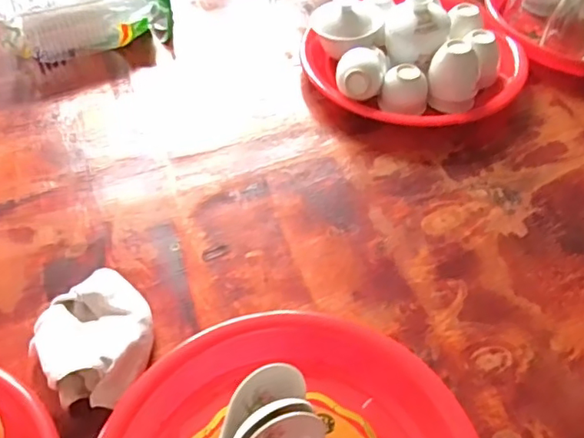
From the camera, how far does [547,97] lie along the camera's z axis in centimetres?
63.3

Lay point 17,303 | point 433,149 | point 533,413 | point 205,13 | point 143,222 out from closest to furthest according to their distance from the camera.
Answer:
1. point 533,413
2. point 17,303
3. point 143,222
4. point 433,149
5. point 205,13

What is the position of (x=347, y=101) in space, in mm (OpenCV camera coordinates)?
(61, -128, 605)

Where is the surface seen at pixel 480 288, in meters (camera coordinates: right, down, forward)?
(0.162, 0.059, 0.483)

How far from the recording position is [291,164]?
1.901ft

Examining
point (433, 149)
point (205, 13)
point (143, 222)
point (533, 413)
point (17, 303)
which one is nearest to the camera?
point (533, 413)

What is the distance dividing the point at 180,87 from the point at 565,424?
0.529 meters

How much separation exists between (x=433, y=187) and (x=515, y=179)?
8.2 centimetres

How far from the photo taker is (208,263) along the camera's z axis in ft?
1.660

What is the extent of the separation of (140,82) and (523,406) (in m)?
0.534

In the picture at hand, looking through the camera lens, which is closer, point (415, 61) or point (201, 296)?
point (201, 296)

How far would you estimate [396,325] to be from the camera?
0.466m

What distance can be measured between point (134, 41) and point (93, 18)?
0.055 meters

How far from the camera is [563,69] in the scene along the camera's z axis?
0.657 meters

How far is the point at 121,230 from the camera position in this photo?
527 millimetres

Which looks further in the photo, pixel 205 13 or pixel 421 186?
pixel 205 13

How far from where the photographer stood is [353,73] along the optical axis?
591mm

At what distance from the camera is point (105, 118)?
629 mm

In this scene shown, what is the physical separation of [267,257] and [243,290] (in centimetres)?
3.9

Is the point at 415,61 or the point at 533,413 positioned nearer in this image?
the point at 533,413

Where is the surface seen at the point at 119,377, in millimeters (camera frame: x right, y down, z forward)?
(-125, 115, 418)

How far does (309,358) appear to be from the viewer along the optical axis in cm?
44.3

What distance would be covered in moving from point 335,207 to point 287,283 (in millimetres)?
95
